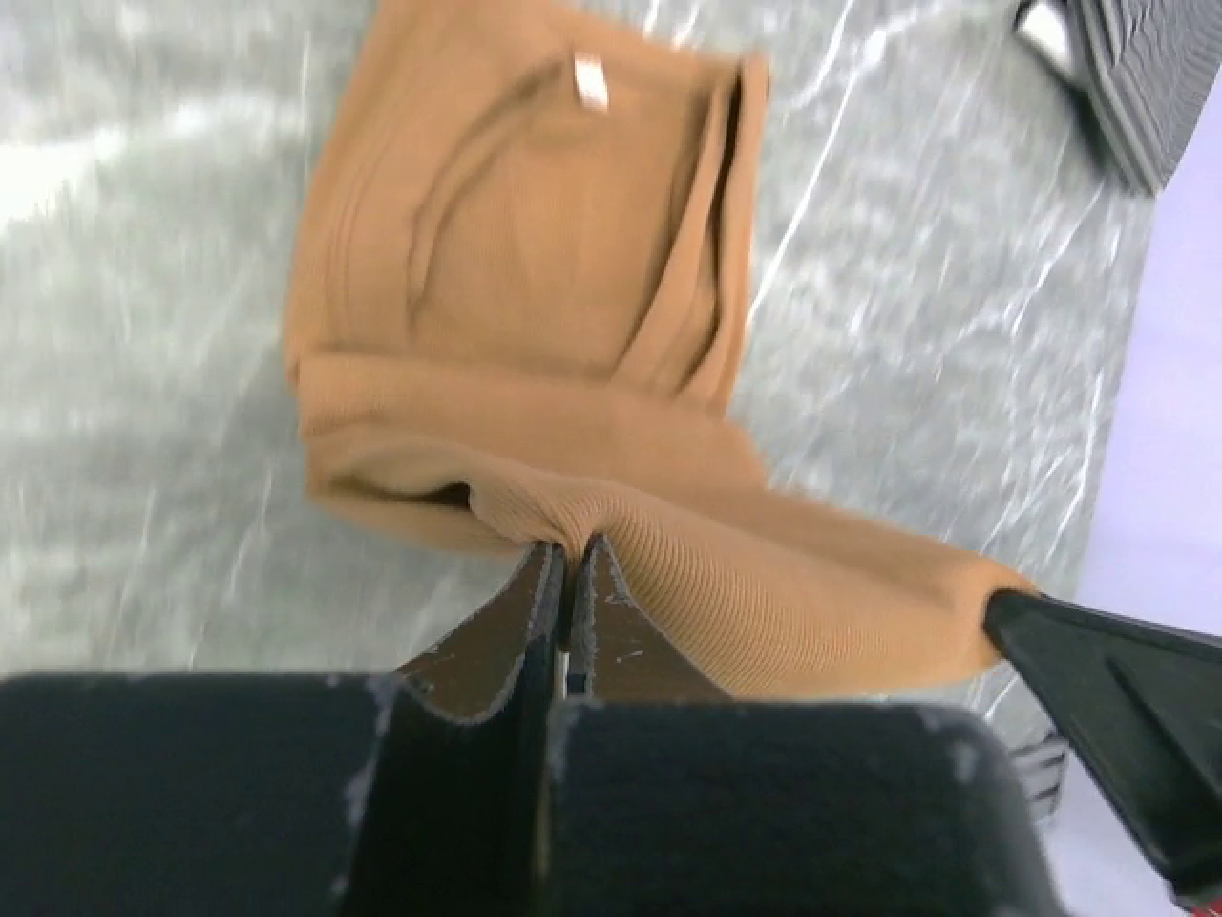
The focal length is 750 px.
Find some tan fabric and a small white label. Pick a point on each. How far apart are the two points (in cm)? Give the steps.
Tan fabric: pixel (520, 295), depth ~ 28.4 cm
Small white label: pixel (587, 67), depth ~ 27.7 cm
Difference across the image ~ 8.8 cm
Depth difference = 28.4 - 27.7 = 0.7 cm
Total distance = sqrt(difference across the image**2 + depth difference**2) = sqrt(8.8**2 + 0.7**2) = 8.8 cm
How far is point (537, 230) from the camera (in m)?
0.28
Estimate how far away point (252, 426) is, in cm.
24.2
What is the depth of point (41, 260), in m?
0.20
